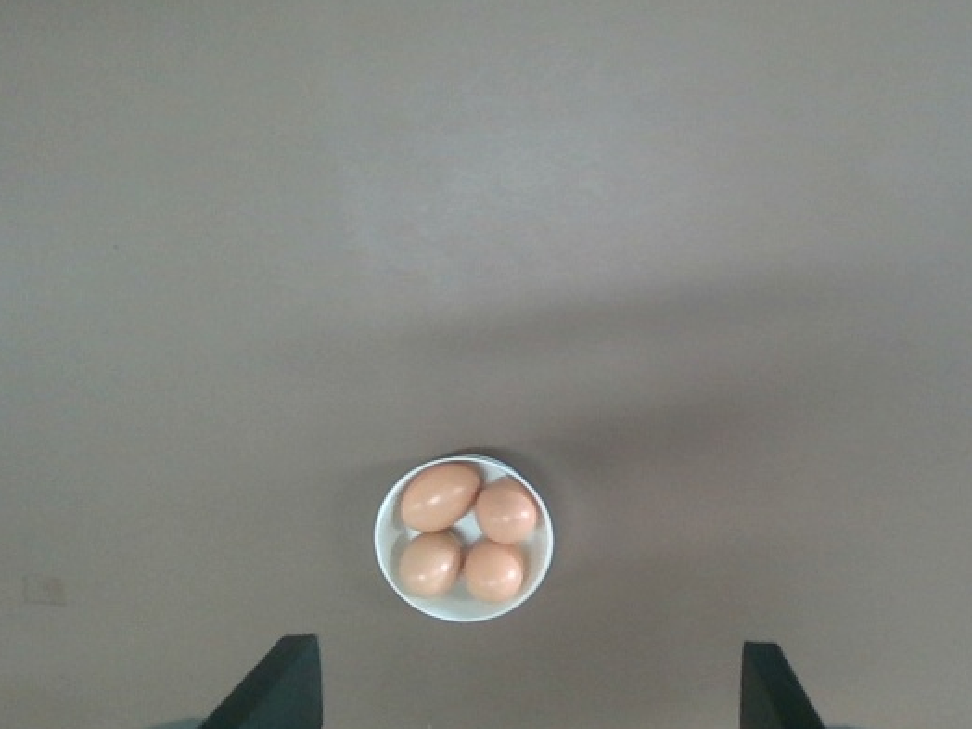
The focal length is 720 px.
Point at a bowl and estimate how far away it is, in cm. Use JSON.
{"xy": [392, 537], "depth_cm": 50.1}
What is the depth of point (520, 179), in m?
0.484
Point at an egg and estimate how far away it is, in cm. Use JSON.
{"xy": [438, 496], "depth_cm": 48.6}
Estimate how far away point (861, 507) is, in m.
0.541
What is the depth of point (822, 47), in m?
0.476
